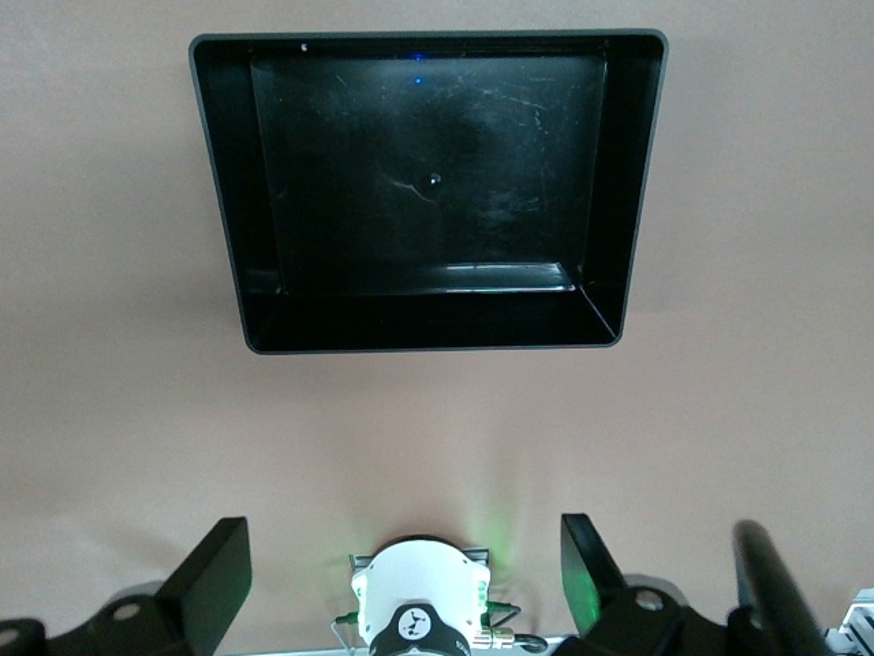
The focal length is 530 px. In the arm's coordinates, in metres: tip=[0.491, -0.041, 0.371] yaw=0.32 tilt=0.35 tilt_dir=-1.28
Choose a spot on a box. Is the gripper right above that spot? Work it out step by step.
Box: at (429, 190)
Going straight down, the gripper lands at: (428, 214)
Offset right in the image ≈ 0.001 m
Offset up in the image ≈ 0.023 m
Image right, in the arm's axes = (cos(yaw), sin(yaw)) = (cos(0.32), sin(0.32)) = (0.949, 0.315)
Image up, in the arm's axes = (-sin(yaw), cos(yaw)) = (-0.315, 0.949)
Move = offset right * image right + offset up * image up = 0.001 * (0.949, 0.315) + 0.023 * (-0.315, 0.949) = (-0.006, 0.022) m
Goal = tip + move = (0.491, -0.041) + (-0.006, 0.022) = (0.485, -0.019) m
Distance to move = sqrt((-0.006)^2 + 0.022^2) = 0.023 m
Lined up (within 0.02 m)? 0.023 >= 0.02, so no
